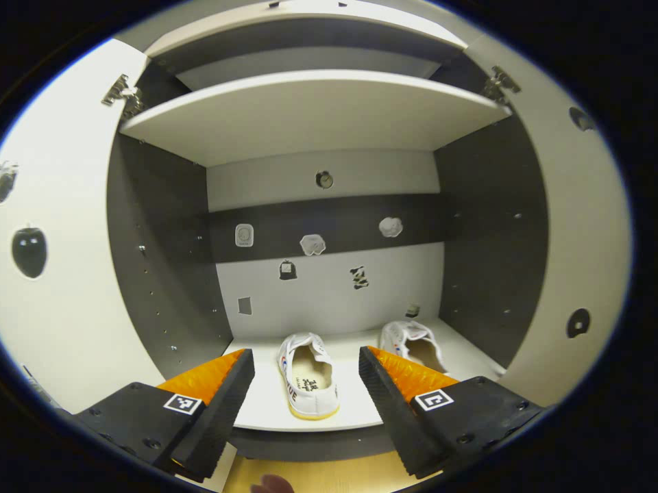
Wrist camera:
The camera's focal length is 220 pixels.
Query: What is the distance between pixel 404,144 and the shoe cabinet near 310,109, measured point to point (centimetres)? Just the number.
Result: 23.3
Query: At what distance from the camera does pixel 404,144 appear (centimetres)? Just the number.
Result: 37.7
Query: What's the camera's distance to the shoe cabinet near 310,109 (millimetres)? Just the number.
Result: 226
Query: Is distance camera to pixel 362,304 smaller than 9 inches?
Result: no
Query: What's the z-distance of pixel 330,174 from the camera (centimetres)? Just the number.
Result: 40.7
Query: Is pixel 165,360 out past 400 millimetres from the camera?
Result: no
